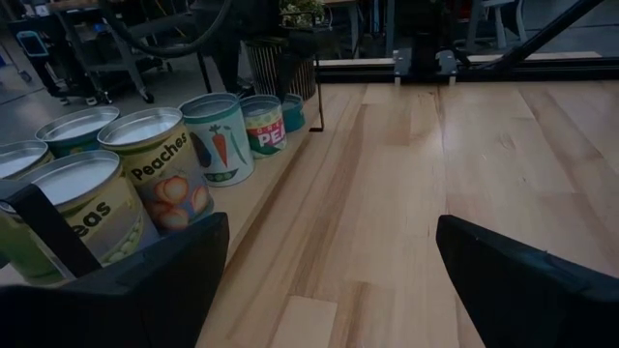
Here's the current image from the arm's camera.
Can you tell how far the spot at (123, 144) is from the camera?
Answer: around 22.4 centimeters
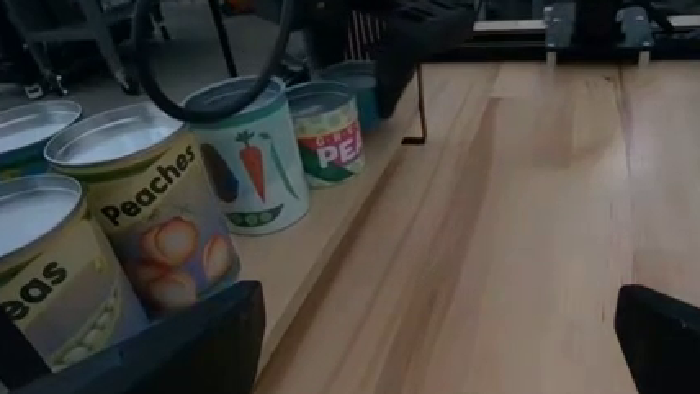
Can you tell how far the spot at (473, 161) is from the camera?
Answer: around 47.9 centimeters
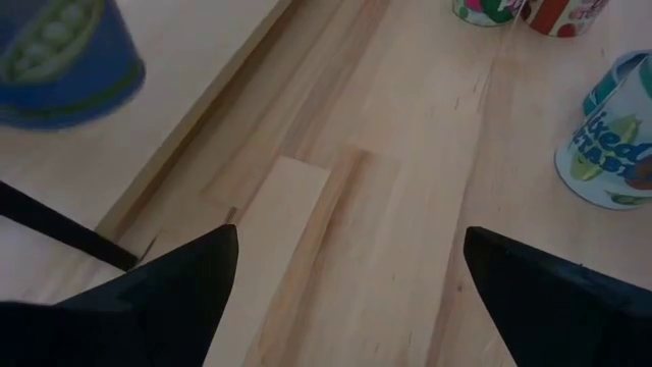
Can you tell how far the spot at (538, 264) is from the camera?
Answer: around 7.7 centimeters
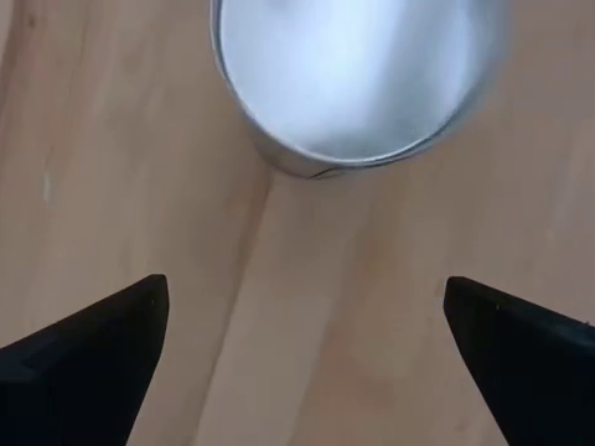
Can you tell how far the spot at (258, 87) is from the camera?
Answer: around 10.1 centimeters
